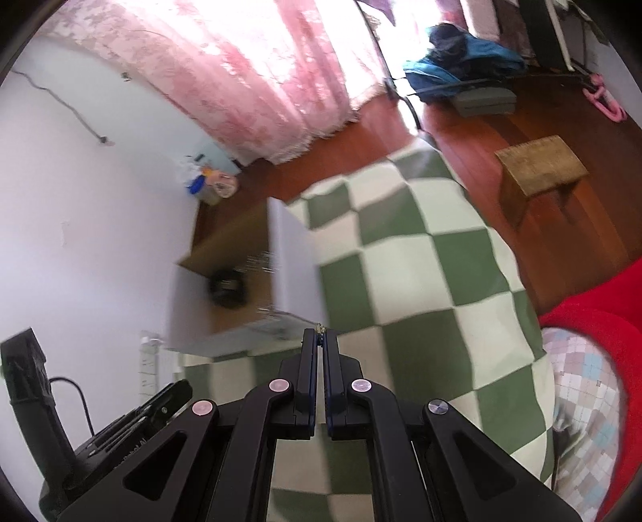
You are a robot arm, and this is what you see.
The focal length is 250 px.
What's the depth of the spot at pixel [212, 199] in this frame (m)? Tell me briefly.
Answer: 1.387 meters or so.
The spot at pixel [179, 121] or the spot at pixel [340, 421], which one's closer? Answer in a sentence.
Answer: The spot at pixel [340, 421] is closer to the camera.
Compute the depth of the spot at pixel [279, 127] in camera coordinates. (in m) Tell me briefly.
Answer: Estimated at 1.043 meters.
I'd like the distance from the camera to the spot at pixel [411, 348]. (in m) Tell me briefly.
Answer: Roughly 0.190 meters.
Compute the depth of the spot at pixel [160, 106] in camera coordinates. (in m) Tell me briefly.
Answer: Roughly 0.899 meters.
Estimate depth: the spot at pixel [384, 166]. (in m) Answer in a sentence.
Answer: The depth is 0.327 meters.
